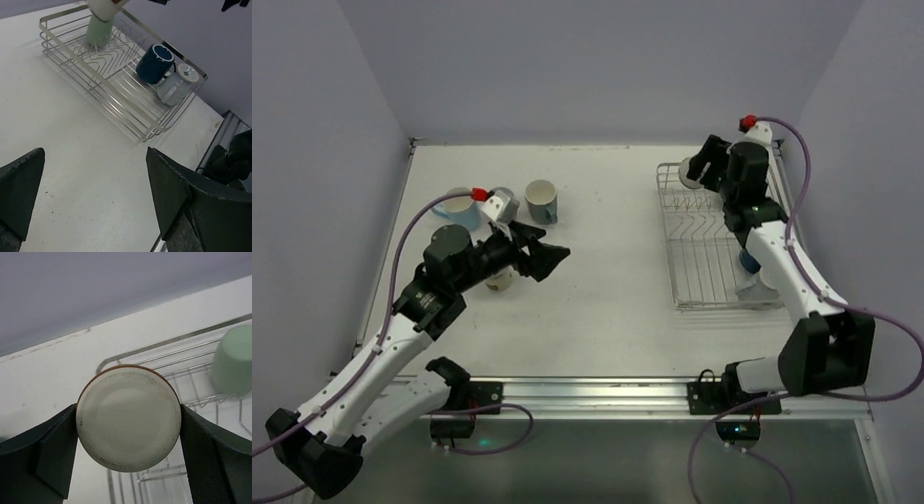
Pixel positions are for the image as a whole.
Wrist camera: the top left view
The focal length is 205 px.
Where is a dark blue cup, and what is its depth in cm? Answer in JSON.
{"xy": [156, 63], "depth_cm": 57.7}
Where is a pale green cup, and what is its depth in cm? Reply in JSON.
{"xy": [100, 31], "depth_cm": 60.2}
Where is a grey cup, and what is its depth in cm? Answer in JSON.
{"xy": [175, 86], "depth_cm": 57.3}
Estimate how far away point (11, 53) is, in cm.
54.2
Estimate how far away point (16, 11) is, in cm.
64.5
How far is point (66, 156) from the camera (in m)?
0.444
